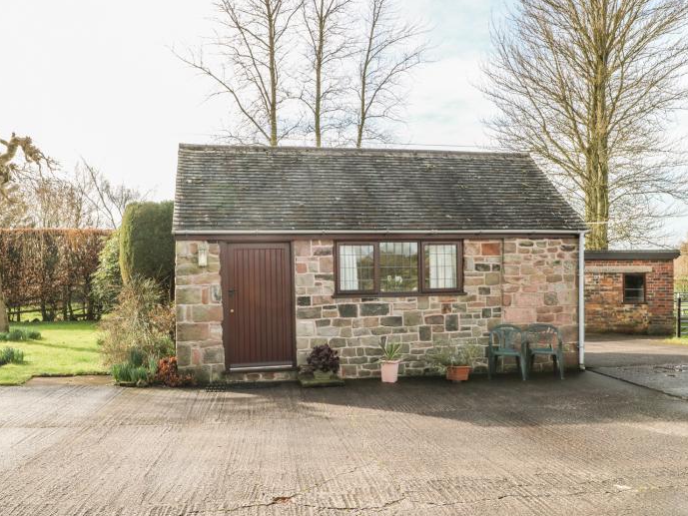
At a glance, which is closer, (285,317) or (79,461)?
(79,461)

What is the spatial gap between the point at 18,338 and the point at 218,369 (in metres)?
7.41

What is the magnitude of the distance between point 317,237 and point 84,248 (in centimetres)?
1162

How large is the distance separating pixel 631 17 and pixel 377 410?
16128 millimetres

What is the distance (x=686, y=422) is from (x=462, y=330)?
3.98m

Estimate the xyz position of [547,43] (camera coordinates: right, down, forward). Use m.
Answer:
(6.79, -7.16, 18.05)

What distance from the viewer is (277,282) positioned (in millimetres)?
9811

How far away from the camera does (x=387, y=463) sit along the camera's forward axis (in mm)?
5610

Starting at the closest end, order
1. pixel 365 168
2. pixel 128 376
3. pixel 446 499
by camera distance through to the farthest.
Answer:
pixel 446 499 < pixel 128 376 < pixel 365 168

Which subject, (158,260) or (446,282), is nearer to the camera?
(446,282)

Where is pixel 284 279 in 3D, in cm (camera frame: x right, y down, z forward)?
(-109, 40, 983)

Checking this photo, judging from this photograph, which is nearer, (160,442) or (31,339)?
(160,442)

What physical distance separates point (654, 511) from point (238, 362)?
6.82m

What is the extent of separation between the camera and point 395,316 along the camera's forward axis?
10093 mm

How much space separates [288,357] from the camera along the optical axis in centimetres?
982

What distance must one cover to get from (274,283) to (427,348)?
10.3 feet

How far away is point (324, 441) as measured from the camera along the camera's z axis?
6.33 m

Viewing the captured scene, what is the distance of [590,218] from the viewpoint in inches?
716

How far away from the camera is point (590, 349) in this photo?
13525 millimetres

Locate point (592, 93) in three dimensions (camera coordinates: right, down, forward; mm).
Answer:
(8174, -5417, 17798)

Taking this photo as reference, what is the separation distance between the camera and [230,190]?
412 inches

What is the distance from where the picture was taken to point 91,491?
15.9 ft

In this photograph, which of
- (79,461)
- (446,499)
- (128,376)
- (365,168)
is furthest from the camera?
(365,168)
